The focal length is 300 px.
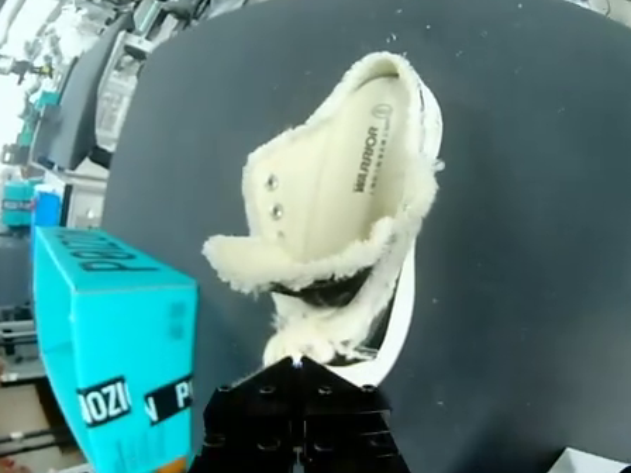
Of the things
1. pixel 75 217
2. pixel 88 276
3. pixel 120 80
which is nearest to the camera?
pixel 88 276

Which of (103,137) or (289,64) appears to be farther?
(103,137)

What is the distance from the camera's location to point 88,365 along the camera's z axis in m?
0.208

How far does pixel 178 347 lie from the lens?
12.20 inches

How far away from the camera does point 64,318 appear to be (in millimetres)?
455

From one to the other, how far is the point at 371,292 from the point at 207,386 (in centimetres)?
27.8

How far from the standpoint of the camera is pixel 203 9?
1.548 m

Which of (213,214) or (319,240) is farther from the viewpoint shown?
(213,214)

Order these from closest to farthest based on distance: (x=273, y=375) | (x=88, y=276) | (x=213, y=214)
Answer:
(x=273, y=375)
(x=88, y=276)
(x=213, y=214)

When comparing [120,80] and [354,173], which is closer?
[354,173]

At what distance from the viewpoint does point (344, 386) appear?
0.087 meters

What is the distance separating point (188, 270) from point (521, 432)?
15.47 inches

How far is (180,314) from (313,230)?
21.0cm

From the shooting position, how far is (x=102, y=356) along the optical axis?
0.731ft

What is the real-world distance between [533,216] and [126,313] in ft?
1.196

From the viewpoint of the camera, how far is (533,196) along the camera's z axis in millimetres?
172

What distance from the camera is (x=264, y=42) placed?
12.33 inches

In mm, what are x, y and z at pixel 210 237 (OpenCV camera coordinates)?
(-120, 0, 327)

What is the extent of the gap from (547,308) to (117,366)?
15.38 inches

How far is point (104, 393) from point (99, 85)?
113.1cm

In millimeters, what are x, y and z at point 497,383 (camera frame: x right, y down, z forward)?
(139, 106, 172)

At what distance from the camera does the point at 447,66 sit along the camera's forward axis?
0.206m

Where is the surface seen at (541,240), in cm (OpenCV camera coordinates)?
(16.1, 0.0, 16.7)
